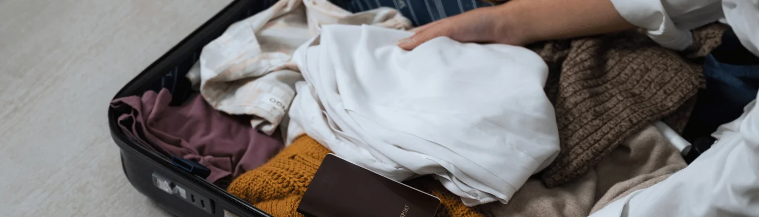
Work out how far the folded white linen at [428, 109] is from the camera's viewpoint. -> The depth is 93.7 centimetres.
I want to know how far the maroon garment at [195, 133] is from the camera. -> 108.6 centimetres, roughly.
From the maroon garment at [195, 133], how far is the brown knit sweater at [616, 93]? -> Approximately 53.2 centimetres.
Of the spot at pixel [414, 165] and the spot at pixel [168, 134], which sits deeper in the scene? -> The spot at pixel [168, 134] is deeper.
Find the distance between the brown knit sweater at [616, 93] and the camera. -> It's about 98.3 centimetres away.
